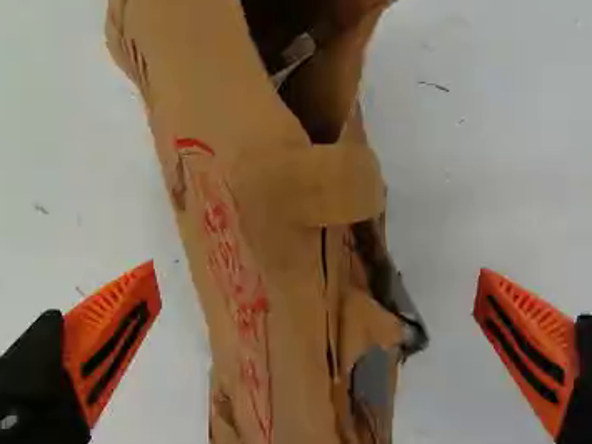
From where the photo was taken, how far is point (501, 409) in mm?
442

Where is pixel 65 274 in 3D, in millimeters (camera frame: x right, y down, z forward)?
(-248, 56, 447)

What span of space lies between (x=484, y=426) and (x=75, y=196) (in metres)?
0.51

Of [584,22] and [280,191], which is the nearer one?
[280,191]

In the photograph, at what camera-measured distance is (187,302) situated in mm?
442

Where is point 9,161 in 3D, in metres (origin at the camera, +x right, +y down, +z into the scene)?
(-0.297, -0.064, 0.422)

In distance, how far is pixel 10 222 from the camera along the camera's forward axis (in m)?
0.44

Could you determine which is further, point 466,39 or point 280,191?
point 466,39

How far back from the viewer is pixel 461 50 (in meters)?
0.36

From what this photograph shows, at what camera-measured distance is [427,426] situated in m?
0.45

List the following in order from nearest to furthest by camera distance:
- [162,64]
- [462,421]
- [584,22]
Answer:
[162,64], [584,22], [462,421]

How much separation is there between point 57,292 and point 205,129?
0.38 meters

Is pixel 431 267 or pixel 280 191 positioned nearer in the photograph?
pixel 280 191

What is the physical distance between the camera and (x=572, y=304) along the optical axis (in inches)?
16.09

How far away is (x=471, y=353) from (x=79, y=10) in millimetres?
529

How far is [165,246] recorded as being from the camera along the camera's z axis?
42.9 centimetres

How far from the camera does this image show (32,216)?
43.4 centimetres

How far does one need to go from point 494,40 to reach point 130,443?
585 mm

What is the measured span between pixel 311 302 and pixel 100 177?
14.64 inches

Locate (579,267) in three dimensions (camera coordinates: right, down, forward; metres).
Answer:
(0.291, 0.047, 0.398)

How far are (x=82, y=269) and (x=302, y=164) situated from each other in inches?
16.34

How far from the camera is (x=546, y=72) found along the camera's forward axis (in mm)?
357

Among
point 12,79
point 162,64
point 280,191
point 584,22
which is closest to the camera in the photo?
point 280,191
